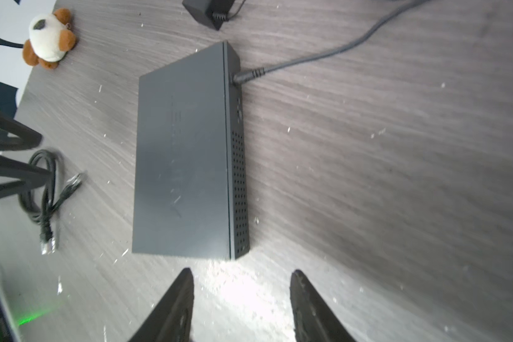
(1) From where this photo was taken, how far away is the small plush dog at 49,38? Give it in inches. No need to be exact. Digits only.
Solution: 13
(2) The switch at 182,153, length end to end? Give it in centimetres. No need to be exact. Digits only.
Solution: 16
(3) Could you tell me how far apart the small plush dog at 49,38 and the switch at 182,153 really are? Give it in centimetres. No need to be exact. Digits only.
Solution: 33
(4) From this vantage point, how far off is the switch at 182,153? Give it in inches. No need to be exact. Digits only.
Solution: 7
